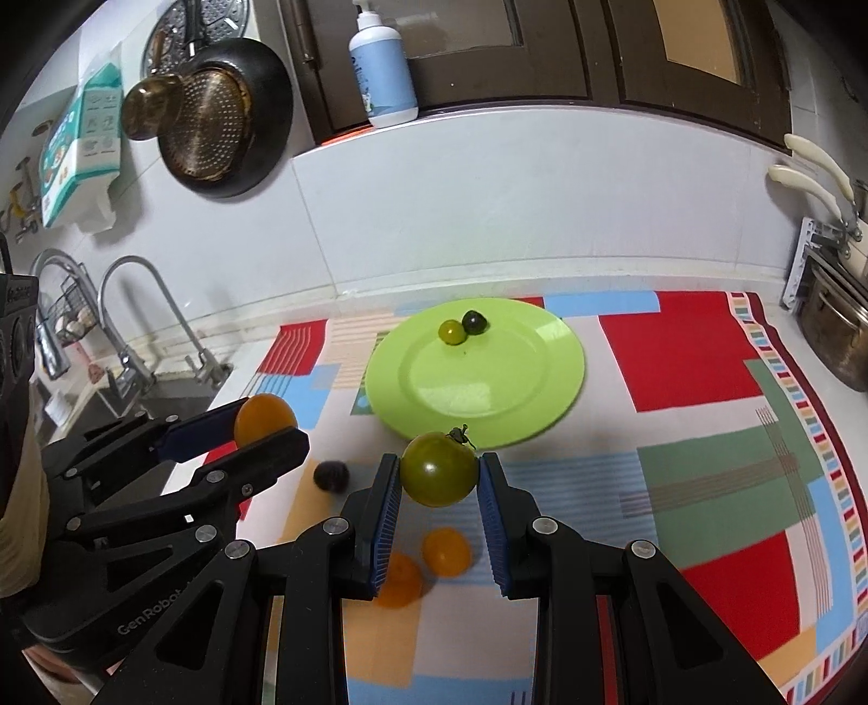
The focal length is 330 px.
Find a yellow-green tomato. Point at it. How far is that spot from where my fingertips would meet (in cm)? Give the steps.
Where the fingertips would meet: pixel (441, 465), depth ≈ 12.9 cm
Yellow-green tomato: pixel (438, 468), depth ≈ 10.9 cm
Ahead = object depth - fingertip depth = 10.9 - 12.9 = -2.0 cm
Right of the fingertips ≈ -0.1 cm
Down from the fingertips ≈ -0.4 cm
Distance = √(ahead² + right² + down²) = √((-2.0)² + (-0.1)² + (-0.4)²) = 2.0 cm
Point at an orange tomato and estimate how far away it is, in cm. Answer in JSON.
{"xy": [263, 415], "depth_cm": 13.9}
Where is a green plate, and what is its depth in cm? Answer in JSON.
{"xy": [508, 383], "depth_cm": 31.6}
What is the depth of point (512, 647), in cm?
15.2
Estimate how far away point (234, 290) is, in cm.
45.1
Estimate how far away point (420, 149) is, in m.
0.30
